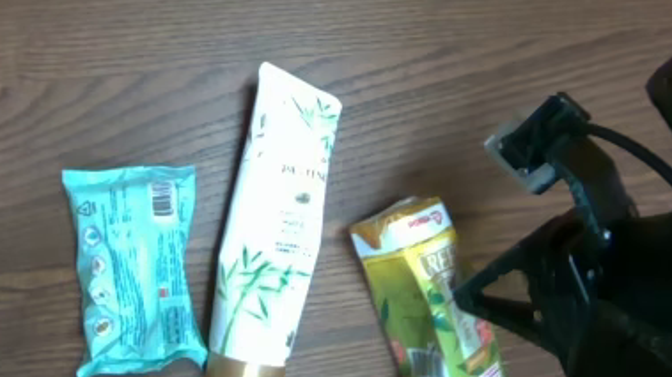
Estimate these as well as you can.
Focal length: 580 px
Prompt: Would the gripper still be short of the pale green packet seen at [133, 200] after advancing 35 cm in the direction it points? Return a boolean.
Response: False

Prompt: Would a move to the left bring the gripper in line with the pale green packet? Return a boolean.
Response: True

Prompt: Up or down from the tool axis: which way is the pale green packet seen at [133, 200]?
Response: Down

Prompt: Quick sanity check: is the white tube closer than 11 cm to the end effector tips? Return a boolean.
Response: False

